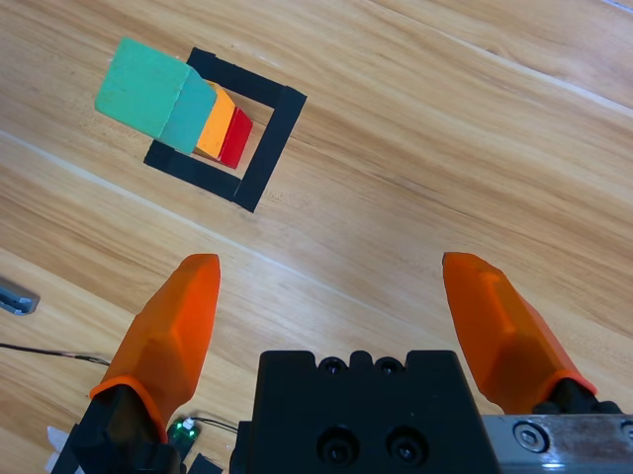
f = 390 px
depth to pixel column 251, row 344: 0.316 m
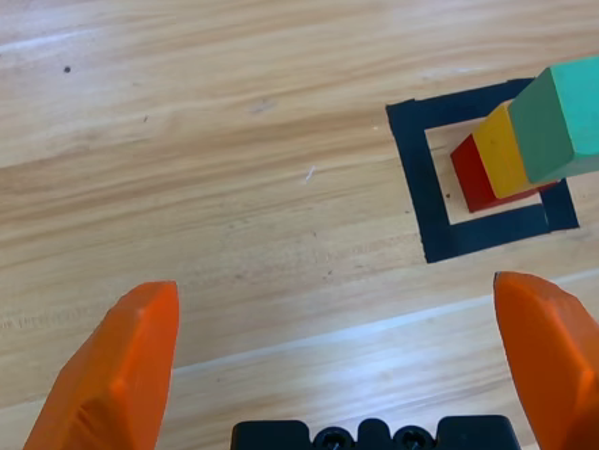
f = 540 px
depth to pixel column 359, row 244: 0.324 m
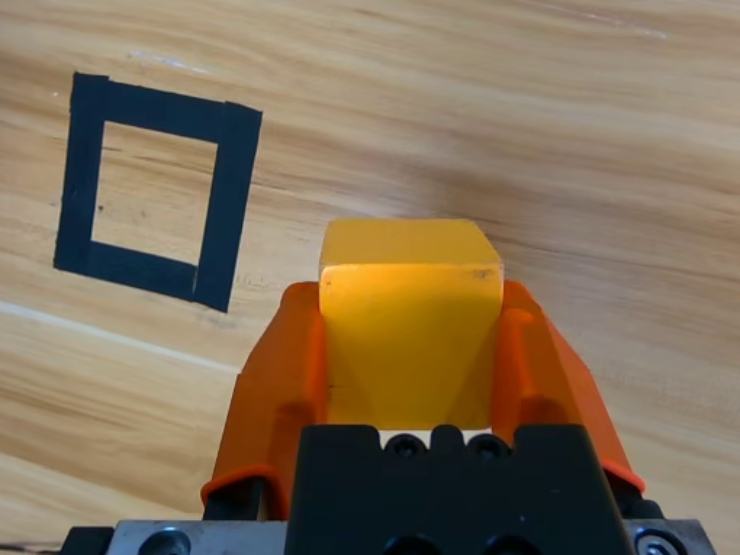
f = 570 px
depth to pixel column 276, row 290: 0.286 m
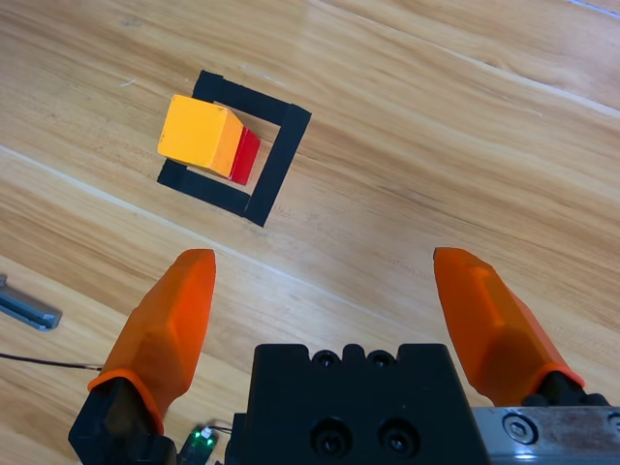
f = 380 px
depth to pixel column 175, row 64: 0.324 m
